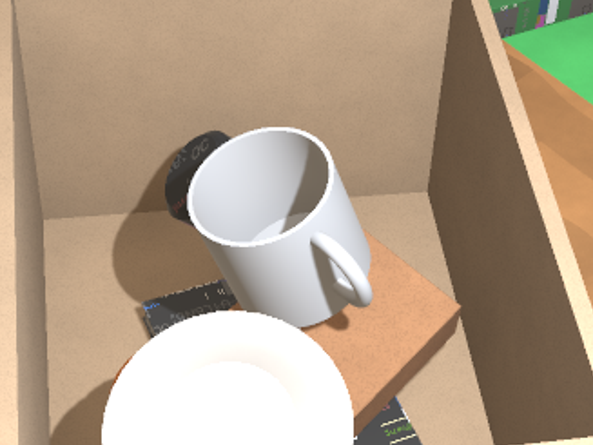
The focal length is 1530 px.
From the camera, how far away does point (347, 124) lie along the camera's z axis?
1084mm

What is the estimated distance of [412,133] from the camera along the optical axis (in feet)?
3.604

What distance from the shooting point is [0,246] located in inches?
31.70

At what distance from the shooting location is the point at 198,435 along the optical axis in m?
0.892

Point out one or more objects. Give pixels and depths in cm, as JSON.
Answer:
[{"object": "mug", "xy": [271, 202], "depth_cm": 98.7}, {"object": "plate", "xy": [225, 405], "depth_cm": 89.2}]

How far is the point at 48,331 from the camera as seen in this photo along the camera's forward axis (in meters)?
1.045
